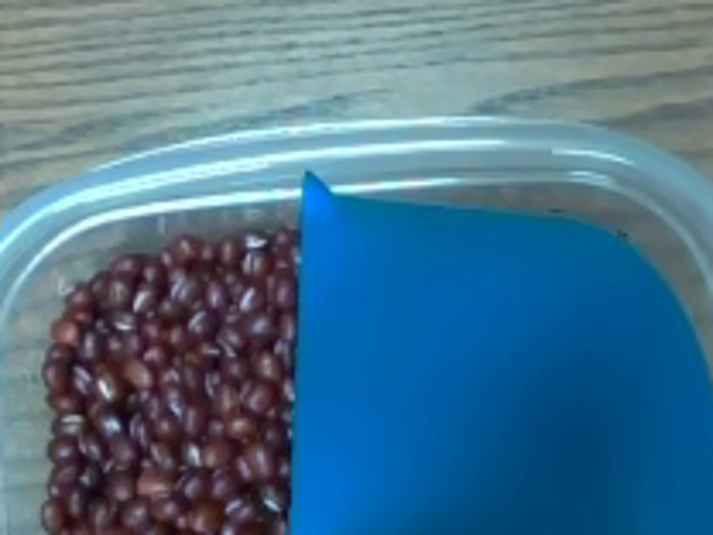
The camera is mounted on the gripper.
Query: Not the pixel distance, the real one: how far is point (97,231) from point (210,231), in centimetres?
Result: 2.3 cm
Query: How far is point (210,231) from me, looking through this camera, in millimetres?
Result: 226 mm
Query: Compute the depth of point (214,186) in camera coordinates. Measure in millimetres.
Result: 211 mm
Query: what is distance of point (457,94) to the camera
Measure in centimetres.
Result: 28.2 cm
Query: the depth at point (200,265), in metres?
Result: 0.227 m
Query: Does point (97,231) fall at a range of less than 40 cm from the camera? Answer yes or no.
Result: yes
